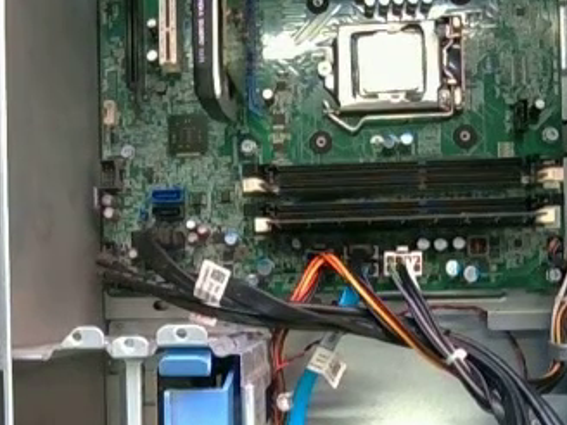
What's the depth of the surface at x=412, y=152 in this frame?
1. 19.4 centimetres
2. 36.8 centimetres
2
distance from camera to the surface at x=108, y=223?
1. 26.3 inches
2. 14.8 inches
2
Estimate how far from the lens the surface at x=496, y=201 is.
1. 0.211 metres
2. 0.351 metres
2
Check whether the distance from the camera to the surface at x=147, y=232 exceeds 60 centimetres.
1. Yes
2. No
2
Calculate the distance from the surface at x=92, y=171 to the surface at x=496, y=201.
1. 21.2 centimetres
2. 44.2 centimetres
1
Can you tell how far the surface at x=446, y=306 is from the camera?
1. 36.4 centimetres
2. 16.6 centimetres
1
